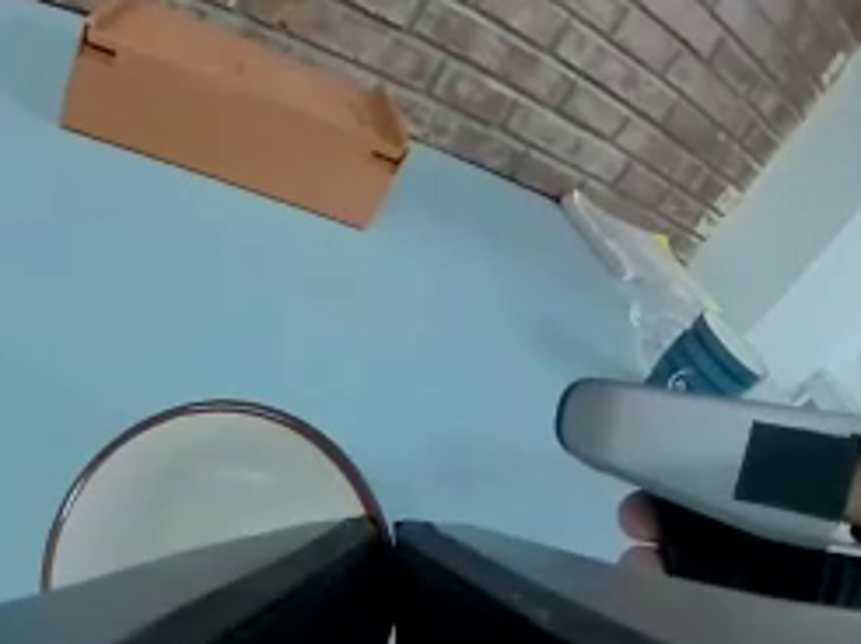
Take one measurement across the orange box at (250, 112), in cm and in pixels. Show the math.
Real size ≈ 23.7 cm
Endpoints: (74, 53), (402, 164)
Apparent size = √((402 - 74)² + (164 - 53)²) = 346 px
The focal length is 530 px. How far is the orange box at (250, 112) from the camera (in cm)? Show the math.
Distance from the camera = focal length · real size / apparent size = 530 · 23.7 / 346 = 36.3 cm
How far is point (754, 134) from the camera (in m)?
0.76
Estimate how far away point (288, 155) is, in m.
0.37
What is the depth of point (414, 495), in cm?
25.2
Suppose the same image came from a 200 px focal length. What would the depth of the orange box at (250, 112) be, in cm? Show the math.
Distance from the camera = focal length · real size / apparent size = 200 · 23.7 / 346 = 13.7 cm
